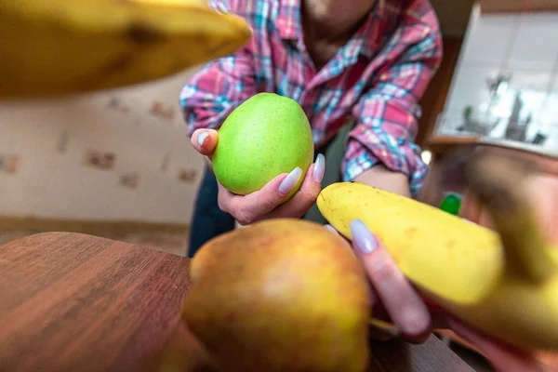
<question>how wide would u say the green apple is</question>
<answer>7.5 cm</answer>
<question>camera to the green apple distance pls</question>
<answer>33.3 cm</answer>
